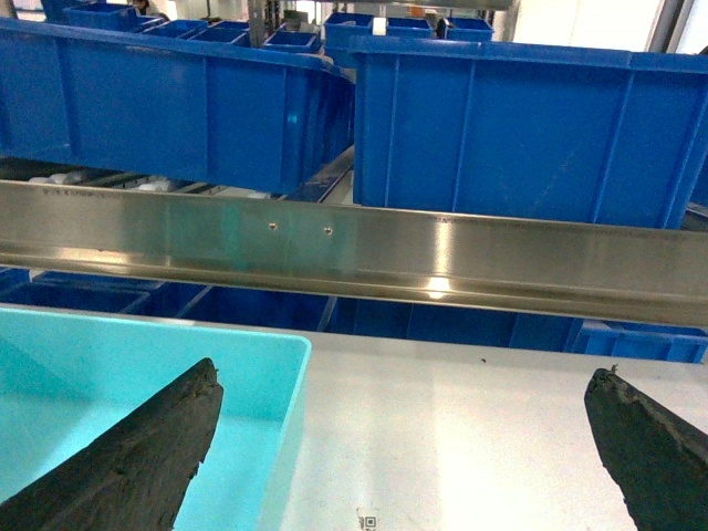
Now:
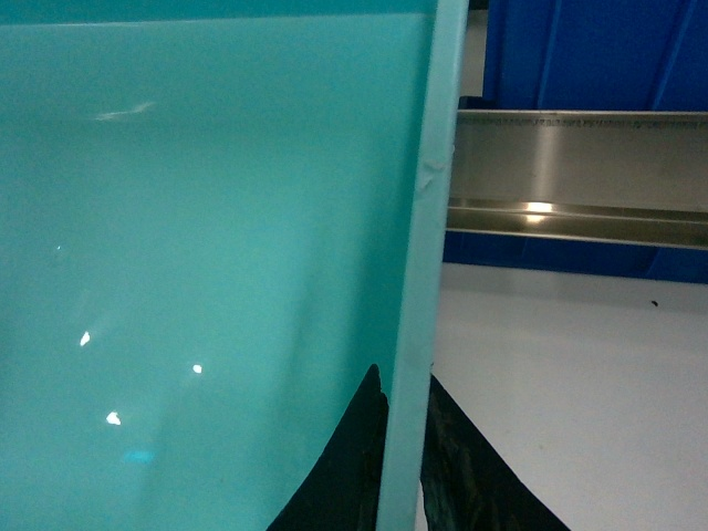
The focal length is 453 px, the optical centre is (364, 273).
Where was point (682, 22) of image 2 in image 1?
[466, 161]
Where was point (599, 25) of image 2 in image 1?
[422, 158]
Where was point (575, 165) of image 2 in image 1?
[417, 245]
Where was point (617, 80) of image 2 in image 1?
[438, 192]
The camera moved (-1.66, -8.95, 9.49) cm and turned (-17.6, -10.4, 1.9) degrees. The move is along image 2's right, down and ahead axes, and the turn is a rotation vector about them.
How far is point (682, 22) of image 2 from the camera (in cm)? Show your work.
In image 1: (466, 161)
Lens distortion: small
With the camera's turn undone = (466, 161) rotated by (17.6, 10.4, -1.9) degrees = (573, -25)
Disparity in x = 573 − 682 = -109 px
Pixels from centre = 573 − 364 = 209 px
Depth = (focal length × move right − pixels from centre × move ahead) / disparity = (453 × (-1.66) − 209 × 9.49) / (-109) = (-751.98 − 1983.41) / (-109) = -2735.39 / (-109) = 25.1 cm
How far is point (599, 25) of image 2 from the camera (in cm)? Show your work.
In image 1: (422, 158)
Lens distortion: small
With the camera's turn undone = (422, 158) rotated by (17.6, 10.4, -1.9) degrees = (517, -22)
Disparity in x = 517 − 599 = -82 px
Pixels from centre = 517 − 364 = 153 px
Depth = (focal length × move right − pixels from centre × move ahead) / disparity = (453 × (-1.66) − 153 × 9.49) / (-82) = (-751.98 − 1451.97) / (-82) = -2203.95 / (-82) = 26.9 cm
